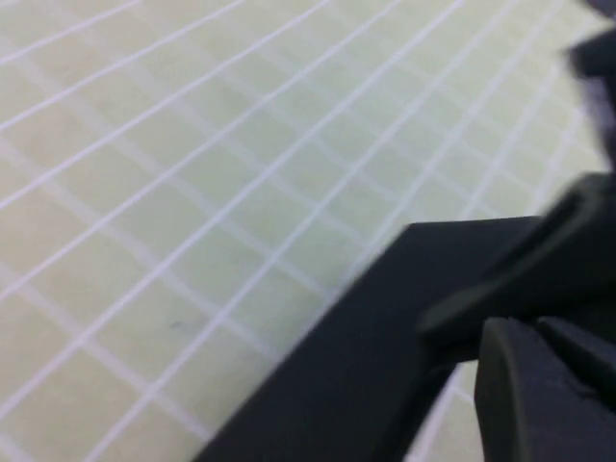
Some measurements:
The camera sees the spot at pixel (427, 111) at a depth of 43.8 centimetres.
The camera sees the spot at pixel (127, 350) at a depth of 25.5 centimetres.
The camera sees the spot at pixel (54, 231) at a depth of 27.7 centimetres.
The camera sees the spot at pixel (40, 430) at a depth of 22.5 centimetres.
The camera sees the spot at pixel (225, 48) at a depth of 39.6 centimetres.
The camera sees the spot at pixel (381, 131) at a depth of 40.5 centimetres.
The spot at pixel (16, 426) sits 22.3 centimetres from the camera.
